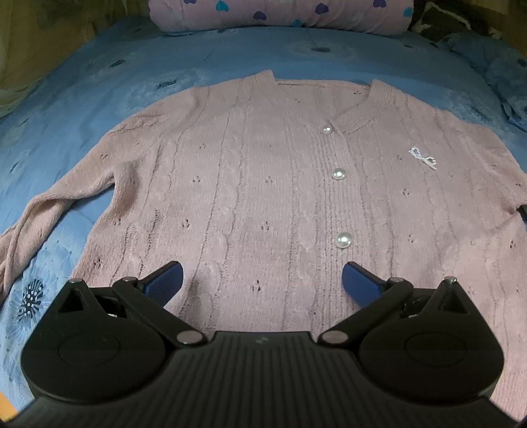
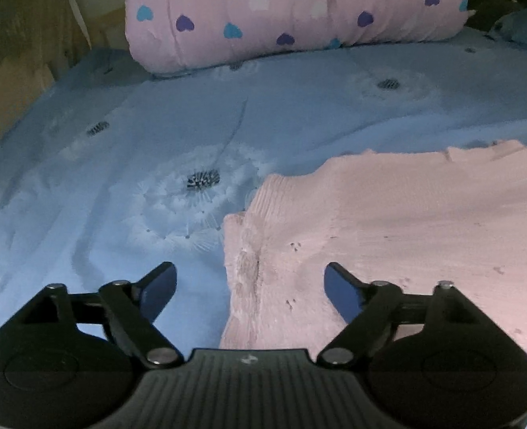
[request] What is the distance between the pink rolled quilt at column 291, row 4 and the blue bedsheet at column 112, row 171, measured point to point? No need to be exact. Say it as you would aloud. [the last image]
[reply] Forty-nine centimetres.
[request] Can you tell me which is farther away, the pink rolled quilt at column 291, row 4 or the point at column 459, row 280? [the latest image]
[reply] The pink rolled quilt at column 291, row 4.
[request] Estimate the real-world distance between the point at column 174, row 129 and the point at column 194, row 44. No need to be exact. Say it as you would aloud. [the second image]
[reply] Twenty-seven centimetres.
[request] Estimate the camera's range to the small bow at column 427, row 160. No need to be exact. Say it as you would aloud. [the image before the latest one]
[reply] Twenty-three centimetres.
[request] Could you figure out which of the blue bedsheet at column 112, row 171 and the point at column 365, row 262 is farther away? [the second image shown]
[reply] The blue bedsheet at column 112, row 171.
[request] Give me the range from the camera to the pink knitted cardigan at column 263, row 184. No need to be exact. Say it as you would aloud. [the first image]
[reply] Twenty-two centimetres.
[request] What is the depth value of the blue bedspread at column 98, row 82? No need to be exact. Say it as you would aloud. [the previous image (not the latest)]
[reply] Forty-eight centimetres.
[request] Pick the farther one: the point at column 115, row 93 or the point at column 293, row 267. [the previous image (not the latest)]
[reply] The point at column 115, row 93.
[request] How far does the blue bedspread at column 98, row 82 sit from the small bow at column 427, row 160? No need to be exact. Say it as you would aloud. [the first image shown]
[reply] Seventy-two centimetres.
